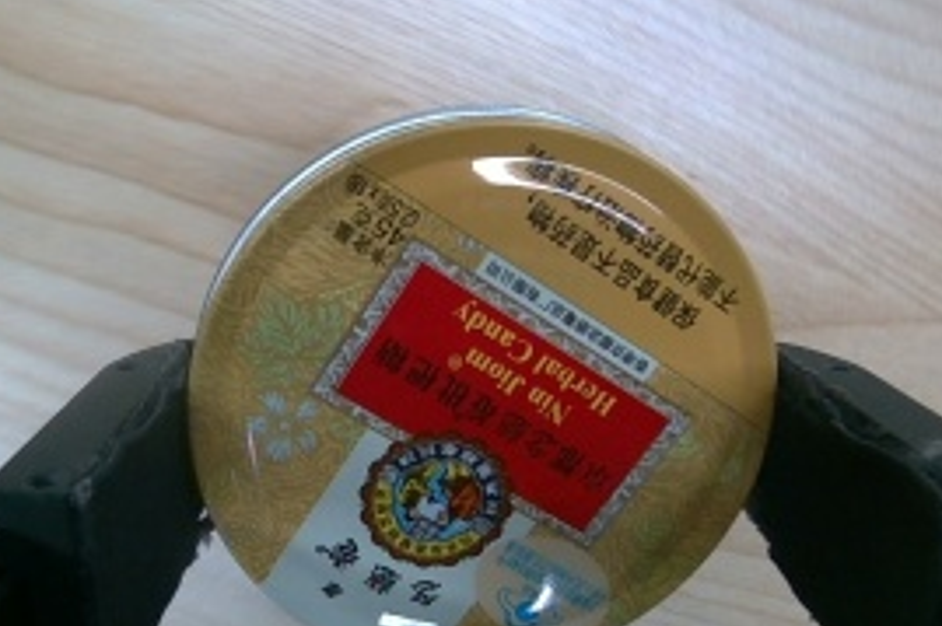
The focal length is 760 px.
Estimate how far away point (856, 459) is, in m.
0.073
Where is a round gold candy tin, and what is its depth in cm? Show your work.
Location: (481, 361)
Edges: (190, 388), (772, 388)
Apparent size = 772 − 190 = 582 px
Real size ≈ 6.1 cm
Depth = focal length × real size / apparent size = 760 × 6.1 / 582 = 8.0 cm
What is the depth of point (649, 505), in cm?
8.2
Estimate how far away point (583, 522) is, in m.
0.082
